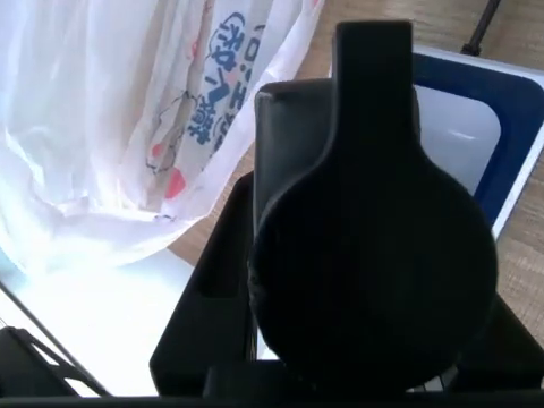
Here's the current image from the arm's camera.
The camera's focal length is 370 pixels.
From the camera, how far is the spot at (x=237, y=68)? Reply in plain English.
Roughly 28.1 cm from the viewpoint.

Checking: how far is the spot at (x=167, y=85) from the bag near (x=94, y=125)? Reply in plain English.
Around 7.3 cm, point to point.

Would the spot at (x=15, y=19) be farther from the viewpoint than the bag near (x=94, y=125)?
Nope

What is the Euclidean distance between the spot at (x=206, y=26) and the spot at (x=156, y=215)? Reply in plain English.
It's about 15.4 cm.

